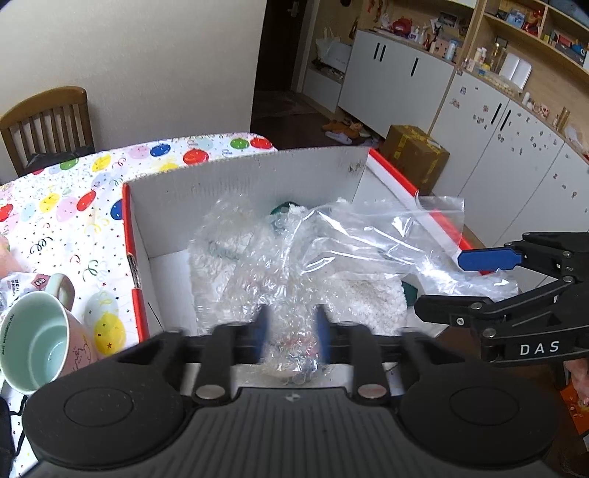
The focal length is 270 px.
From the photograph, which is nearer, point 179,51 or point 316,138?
point 179,51

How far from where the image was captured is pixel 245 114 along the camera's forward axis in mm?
1174

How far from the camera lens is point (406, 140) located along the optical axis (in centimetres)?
148.3

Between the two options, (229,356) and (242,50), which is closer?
(229,356)

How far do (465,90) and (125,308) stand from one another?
6.151ft

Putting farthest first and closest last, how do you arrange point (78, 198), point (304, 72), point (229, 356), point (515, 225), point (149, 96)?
point (304, 72)
point (515, 225)
point (149, 96)
point (78, 198)
point (229, 356)

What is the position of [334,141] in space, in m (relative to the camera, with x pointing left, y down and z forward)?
(-0.351, -0.853, 2.131)

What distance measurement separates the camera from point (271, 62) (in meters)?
2.372

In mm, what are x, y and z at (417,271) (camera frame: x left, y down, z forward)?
(-97, 20, 198)

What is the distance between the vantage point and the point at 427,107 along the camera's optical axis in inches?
59.67

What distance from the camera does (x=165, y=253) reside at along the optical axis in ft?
0.932

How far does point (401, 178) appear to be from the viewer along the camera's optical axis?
0.912ft

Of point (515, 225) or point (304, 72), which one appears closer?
point (515, 225)

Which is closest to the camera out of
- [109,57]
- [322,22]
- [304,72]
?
[109,57]

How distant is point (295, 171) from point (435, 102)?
5.648ft

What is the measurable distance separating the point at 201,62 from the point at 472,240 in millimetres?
1812

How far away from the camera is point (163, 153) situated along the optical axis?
16.32 inches

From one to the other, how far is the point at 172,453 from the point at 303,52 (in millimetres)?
3082

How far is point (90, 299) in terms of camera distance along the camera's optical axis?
23.1cm

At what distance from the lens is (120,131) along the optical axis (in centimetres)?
91.5

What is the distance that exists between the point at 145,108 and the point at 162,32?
32.7 cm

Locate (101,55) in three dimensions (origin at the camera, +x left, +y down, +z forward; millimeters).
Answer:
(694, -692, 640)

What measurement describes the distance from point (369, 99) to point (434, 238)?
2.100 meters
